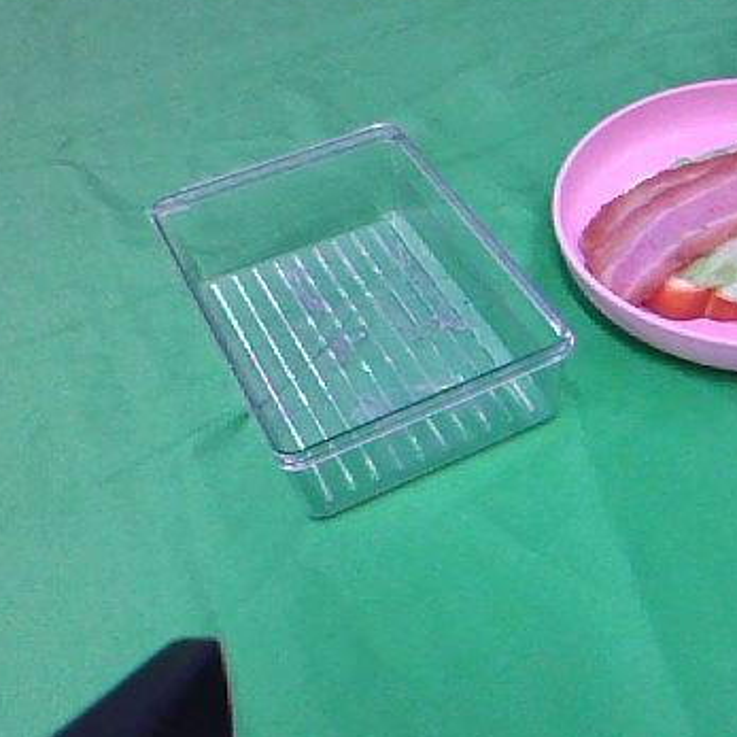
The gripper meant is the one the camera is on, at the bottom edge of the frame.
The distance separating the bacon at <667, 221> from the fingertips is 41cm.
